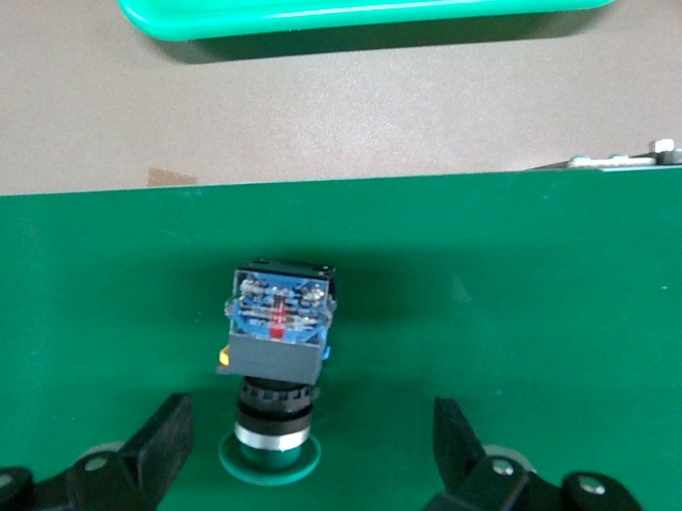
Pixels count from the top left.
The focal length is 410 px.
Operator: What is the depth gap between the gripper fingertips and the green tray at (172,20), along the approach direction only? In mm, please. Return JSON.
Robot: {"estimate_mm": 58}
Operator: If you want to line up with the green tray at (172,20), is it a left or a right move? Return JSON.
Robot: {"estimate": "left"}
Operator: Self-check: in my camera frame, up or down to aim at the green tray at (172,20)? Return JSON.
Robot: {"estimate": "up"}
